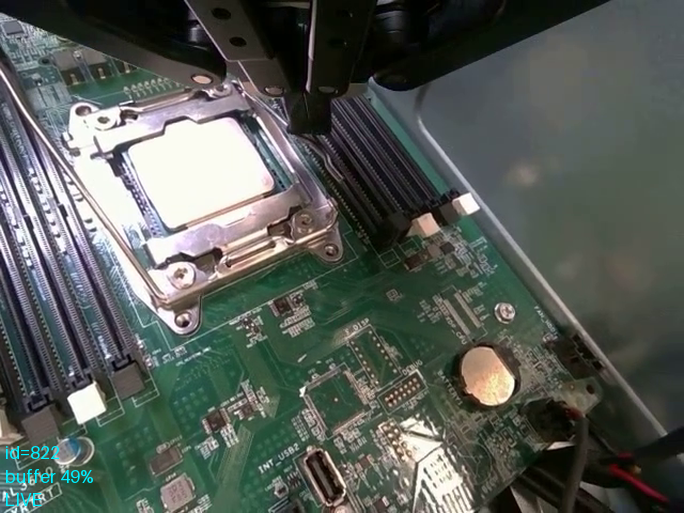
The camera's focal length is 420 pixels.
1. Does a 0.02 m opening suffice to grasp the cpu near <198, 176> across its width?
Nope.
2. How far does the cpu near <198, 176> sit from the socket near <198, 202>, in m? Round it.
0.01 m.
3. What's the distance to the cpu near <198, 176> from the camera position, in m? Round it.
0.15 m.
